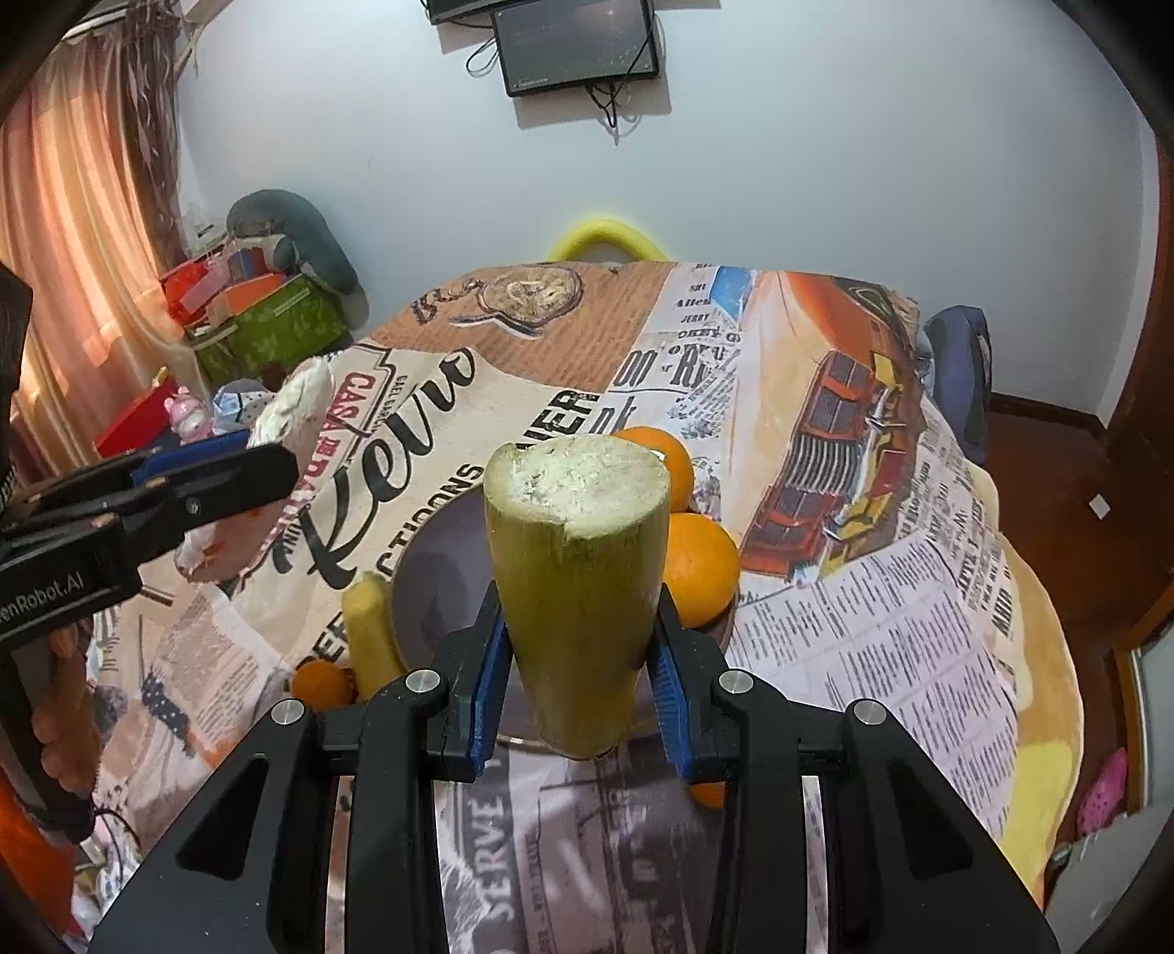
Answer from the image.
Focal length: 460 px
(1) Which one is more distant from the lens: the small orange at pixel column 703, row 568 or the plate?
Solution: The plate sits farther back.
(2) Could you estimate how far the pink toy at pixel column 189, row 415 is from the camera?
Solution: The pink toy at pixel column 189, row 415 sits about 70.8 centimeters away.
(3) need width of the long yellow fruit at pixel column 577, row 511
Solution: That'd be about 3.0 centimeters.
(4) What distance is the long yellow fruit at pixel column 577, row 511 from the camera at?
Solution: 6.8 centimeters.
